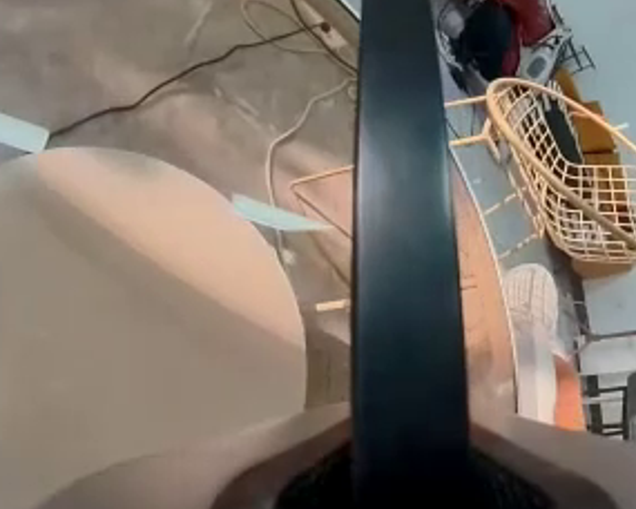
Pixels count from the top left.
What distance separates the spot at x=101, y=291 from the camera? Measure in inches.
12.9 in
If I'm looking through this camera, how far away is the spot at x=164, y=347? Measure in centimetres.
34.5 cm
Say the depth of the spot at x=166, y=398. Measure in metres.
0.334 m
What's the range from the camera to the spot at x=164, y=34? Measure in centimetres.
62.5 cm
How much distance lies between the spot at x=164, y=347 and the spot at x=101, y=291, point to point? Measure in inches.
3.3 in
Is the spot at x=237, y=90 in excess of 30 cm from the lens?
yep
